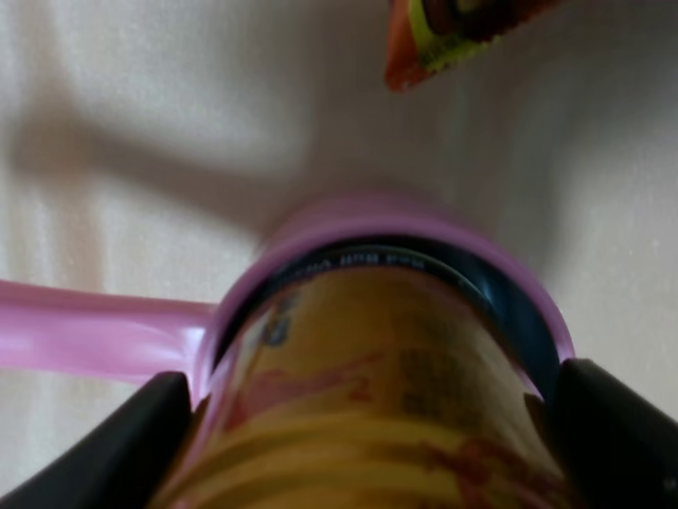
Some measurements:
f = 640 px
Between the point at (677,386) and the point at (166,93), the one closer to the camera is the point at (166,93).
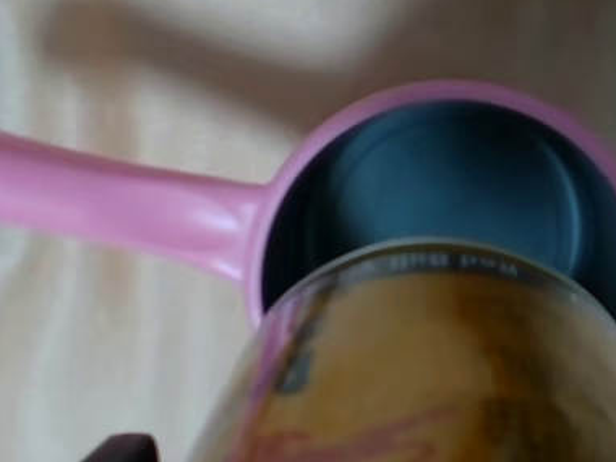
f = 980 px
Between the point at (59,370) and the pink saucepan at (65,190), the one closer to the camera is the pink saucepan at (65,190).
